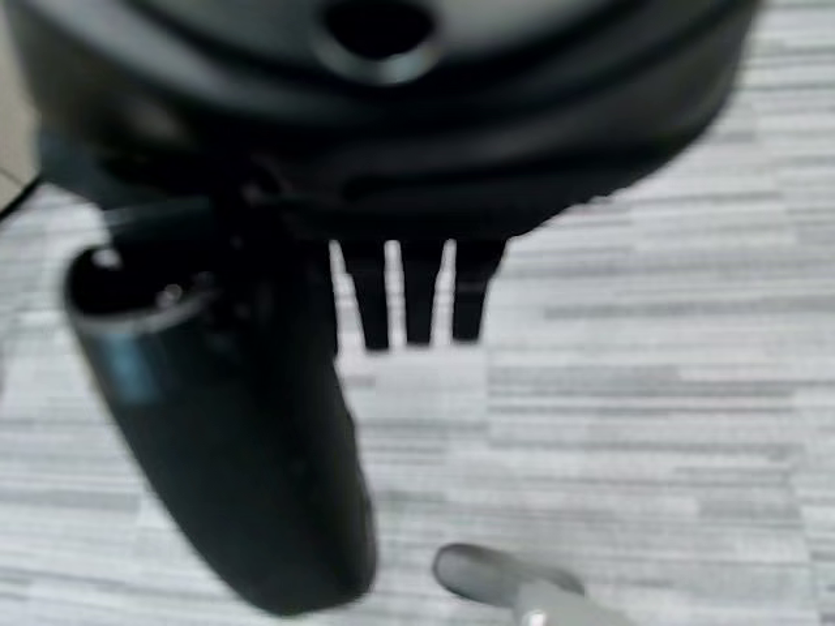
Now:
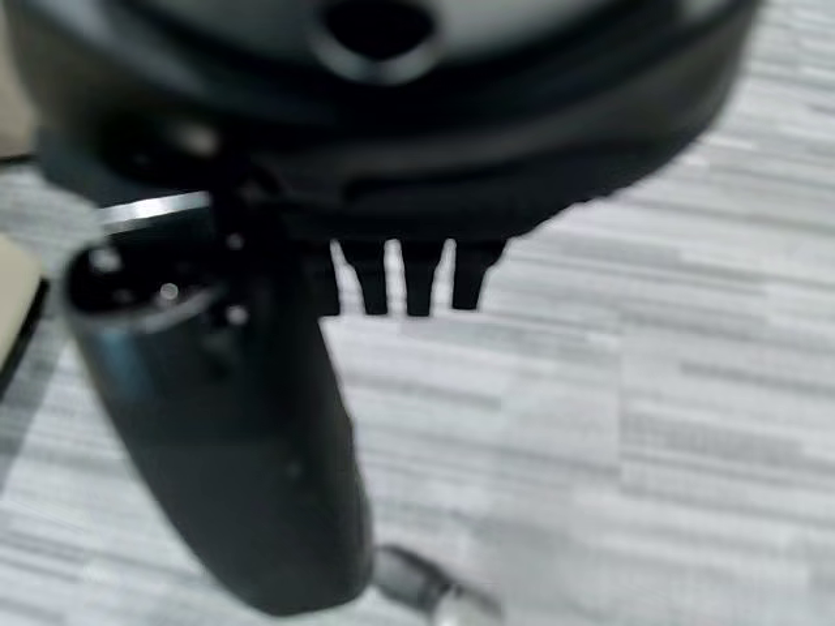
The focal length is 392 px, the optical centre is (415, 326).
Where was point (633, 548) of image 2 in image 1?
[509, 496]
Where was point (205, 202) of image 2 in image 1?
on the gripper
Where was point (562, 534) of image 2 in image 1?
[443, 493]
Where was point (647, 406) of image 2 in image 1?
[517, 358]
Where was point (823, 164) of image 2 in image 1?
hidden
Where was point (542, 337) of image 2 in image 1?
hidden
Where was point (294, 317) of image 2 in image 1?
on the gripper
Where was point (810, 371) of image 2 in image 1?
[684, 290]
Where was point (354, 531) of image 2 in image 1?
on the gripper
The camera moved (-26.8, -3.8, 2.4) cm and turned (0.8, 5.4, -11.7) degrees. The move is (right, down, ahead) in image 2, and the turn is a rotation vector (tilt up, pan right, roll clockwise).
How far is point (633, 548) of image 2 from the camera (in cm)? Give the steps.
In image 1: (509, 496)
Lens distortion: small
With the camera's turn undone = (509, 496) rotated by (-0.8, -5.4, 11.7) degrees = (435, 512)
Shift in x = 435 - 633 = -198 px
Pixels from centre = 435 - 415 = 20 px
Depth = (focal length * move right - pixels from centre * move ahead) / shift = (392 * (-26.8) - 20 * 2.4) / (-198) = (-10505.6 - 48) / (-198) = -10553.6 / (-198) = 53.3 cm
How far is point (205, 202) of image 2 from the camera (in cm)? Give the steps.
In image 1: it moves with the camera, so can't triangulate
Estimated depth ≈ 5.7 cm
